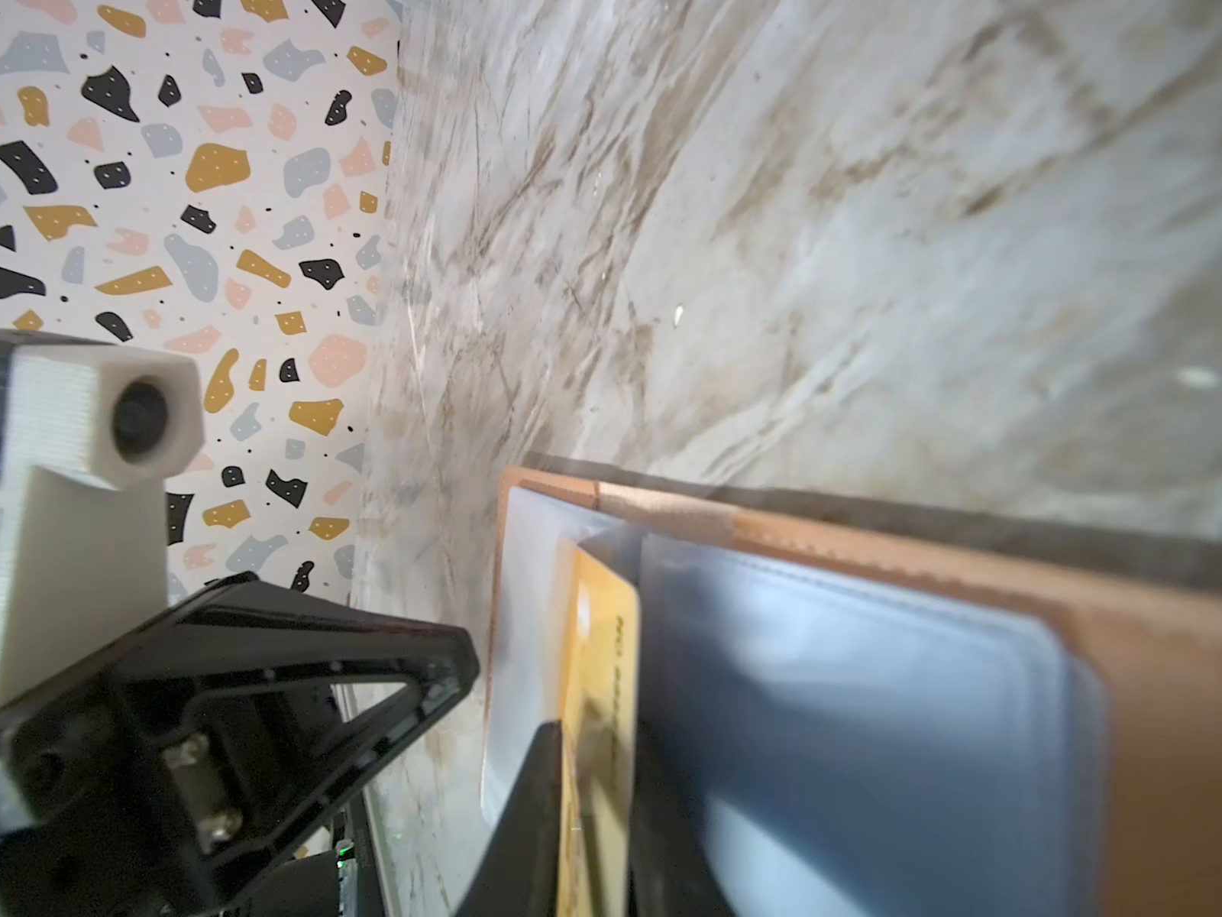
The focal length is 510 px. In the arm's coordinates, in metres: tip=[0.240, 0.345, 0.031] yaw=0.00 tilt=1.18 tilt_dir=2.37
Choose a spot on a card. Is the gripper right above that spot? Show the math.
Card: pixel (600, 659)
Spot straight below the gripper: (665, 737)
Offset right in the image ≈ 0.007 m (as if seen from straight overhead; perspective puts the point's pixel left of the landing spot)
Offset up in the image ≈ 0.016 m
Image right, in the arm's axes = (cos(yaw), sin(yaw)) = (cos(0.00), sin(0.00)) = (1.000, 0.000)
Image up, in the arm's axes = (-sin(yaw), cos(yaw)) = (0.000, 1.000)
Move = offset right × image right + offset up × image up = 0.007 × (1.000, 0.000) + 0.016 × (0.000, 1.000) = (0.007, 0.016) m
Goal = tip + move = (0.240, 0.345) + (0.007, 0.016) = (0.247, 0.361) m
Length of the move = √(0.007² + 0.016²) = 0.017 m
Lined up (within 0.02 m)? 0.017 < 0.02, so yes
